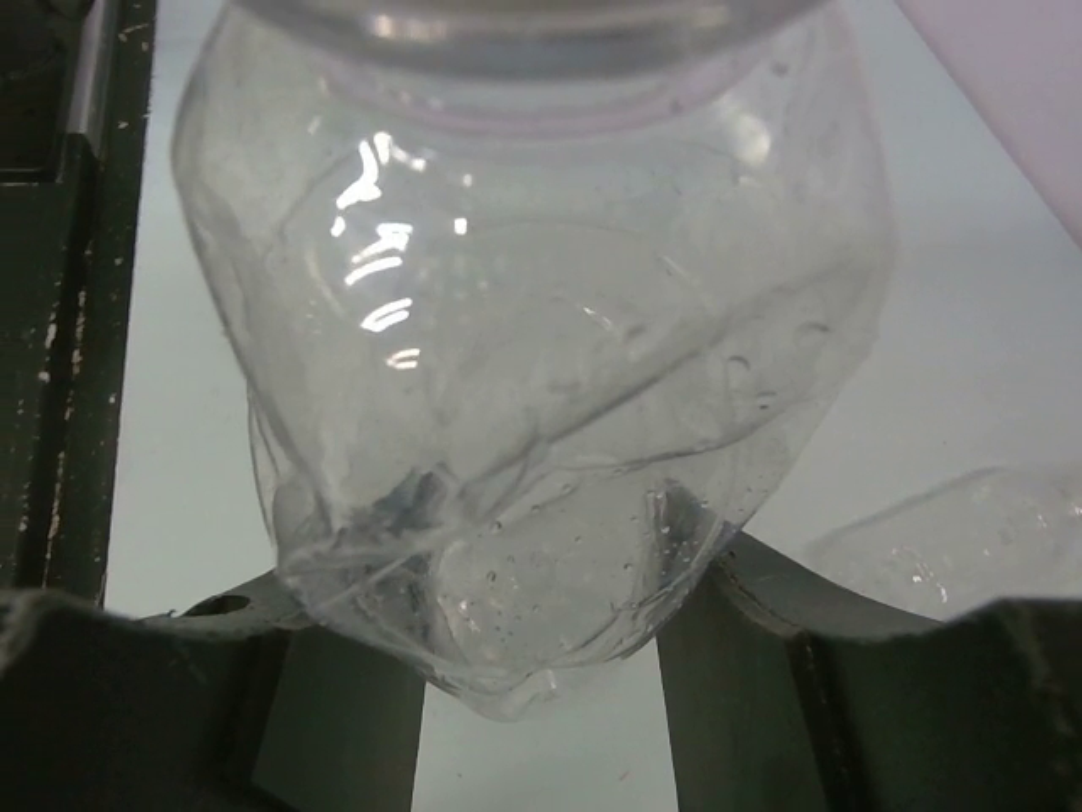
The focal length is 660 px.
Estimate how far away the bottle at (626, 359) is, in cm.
40.6
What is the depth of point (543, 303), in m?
0.390
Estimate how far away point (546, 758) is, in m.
0.284
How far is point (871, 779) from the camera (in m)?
0.051
